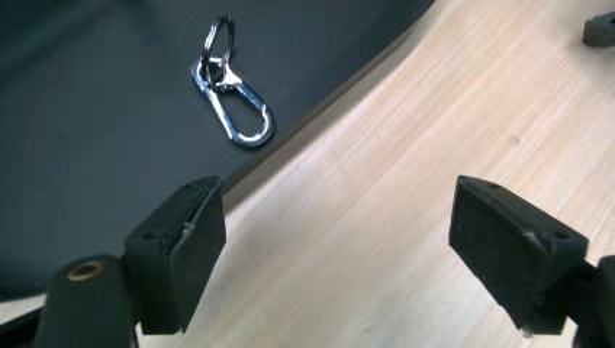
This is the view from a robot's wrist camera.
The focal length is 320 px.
Depth estimate for pixel column 128, row 57, please.
[1] 148 mm
[2] 286 mm

1

Estimate, in the real 3D scene, the distance from pixel column 128, row 57 to pixel column 350, row 67.
[1] 67 mm
[2] 42 mm
[3] 109 mm
[4] 175 mm

3

Please report the distance between the lens and pixel column 505, row 150.
[1] 70 mm
[2] 170 mm
[3] 109 mm

2

How far does pixel column 453, row 190 lie from the point of view of this shot?
[1] 161 mm
[2] 247 mm

1

Estimate, in the real 3D scene, the distance from pixel column 402, row 328 to pixel column 473, row 195.
[1] 89 mm
[2] 159 mm
[3] 507 mm
[4] 284 mm

1

